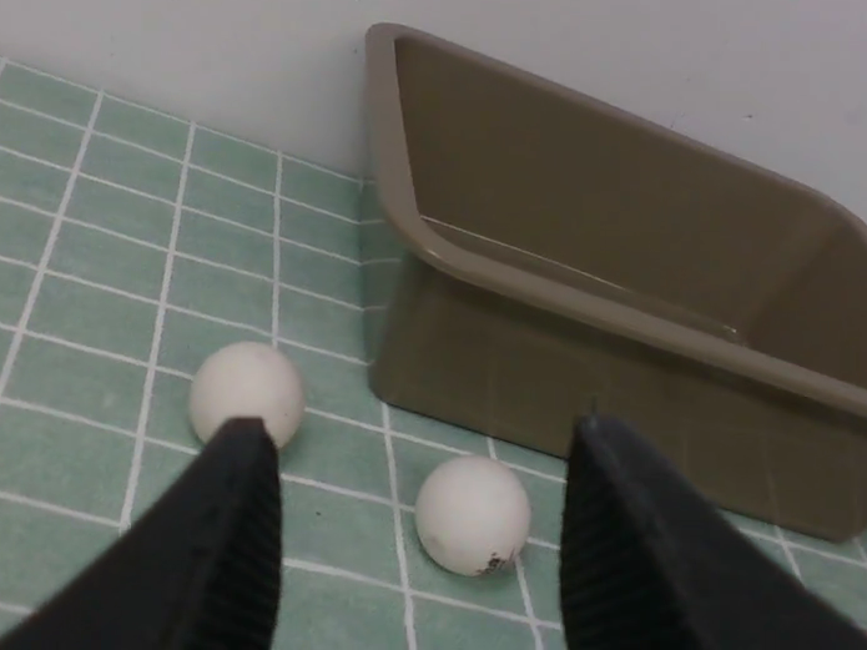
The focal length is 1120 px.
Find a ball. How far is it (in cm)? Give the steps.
Pixel: (475, 514)
Endpoints: (453, 459), (491, 571)
Size in pixels = √((491 − 453)² + (571 − 459)²) = 118 px
Real size ≈ 3.9 cm
Distance from the camera = focal length × real size / size in pixels = 1120 × 3.9 / 118 = 37.0 cm
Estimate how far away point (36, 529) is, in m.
0.337
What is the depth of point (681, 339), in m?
0.415
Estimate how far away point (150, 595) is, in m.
0.081
